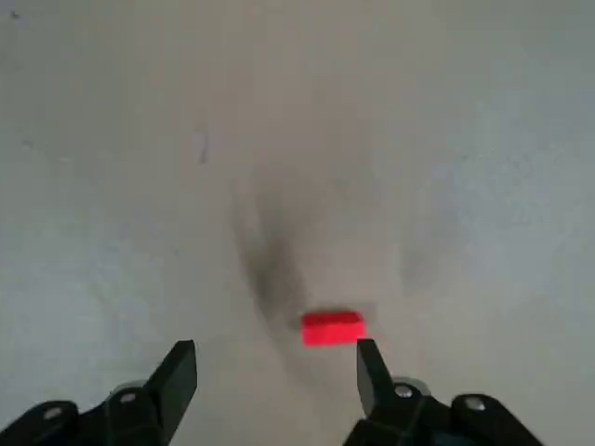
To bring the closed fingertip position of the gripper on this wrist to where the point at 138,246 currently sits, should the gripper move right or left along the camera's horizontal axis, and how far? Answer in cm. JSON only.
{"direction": "left", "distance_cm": 7.3}

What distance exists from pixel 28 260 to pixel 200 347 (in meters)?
0.100

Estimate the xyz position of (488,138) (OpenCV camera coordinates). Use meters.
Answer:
(0.091, -0.041, 0.171)

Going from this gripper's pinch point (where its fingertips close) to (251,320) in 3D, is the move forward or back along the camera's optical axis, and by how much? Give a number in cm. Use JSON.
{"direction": "forward", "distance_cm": 3.6}

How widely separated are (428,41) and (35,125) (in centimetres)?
18.8

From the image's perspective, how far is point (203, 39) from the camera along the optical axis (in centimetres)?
16.2

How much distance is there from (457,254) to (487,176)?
1.63 inches

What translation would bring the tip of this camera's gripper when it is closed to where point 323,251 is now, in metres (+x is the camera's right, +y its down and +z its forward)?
(0.021, -0.041, 0.028)

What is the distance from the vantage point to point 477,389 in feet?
0.656

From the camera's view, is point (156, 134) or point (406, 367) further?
point (406, 367)

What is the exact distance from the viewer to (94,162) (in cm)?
17.4

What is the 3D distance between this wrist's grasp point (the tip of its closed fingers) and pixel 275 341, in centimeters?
4.0

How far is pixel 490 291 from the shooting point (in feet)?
0.616

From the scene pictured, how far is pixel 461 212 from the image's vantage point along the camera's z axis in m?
0.179

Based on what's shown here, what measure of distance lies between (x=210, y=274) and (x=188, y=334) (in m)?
0.037

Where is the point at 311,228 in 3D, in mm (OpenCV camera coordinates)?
(7, 2, 181)

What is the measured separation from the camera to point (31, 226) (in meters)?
0.181

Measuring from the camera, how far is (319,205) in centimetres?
17.9

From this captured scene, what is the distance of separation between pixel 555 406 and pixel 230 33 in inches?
10.30

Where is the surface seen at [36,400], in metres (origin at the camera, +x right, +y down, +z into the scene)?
(-0.148, 0.100, 0.203)

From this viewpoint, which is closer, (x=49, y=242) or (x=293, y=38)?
(x=293, y=38)

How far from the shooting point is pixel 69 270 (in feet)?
0.611

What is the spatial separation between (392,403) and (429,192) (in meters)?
0.110

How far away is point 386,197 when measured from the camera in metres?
0.178
